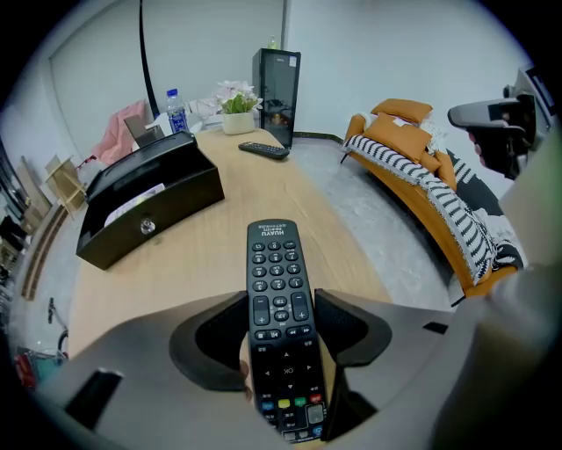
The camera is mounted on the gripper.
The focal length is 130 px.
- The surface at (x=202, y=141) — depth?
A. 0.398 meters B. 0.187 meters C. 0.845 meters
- A
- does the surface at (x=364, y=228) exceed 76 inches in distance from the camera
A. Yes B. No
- B
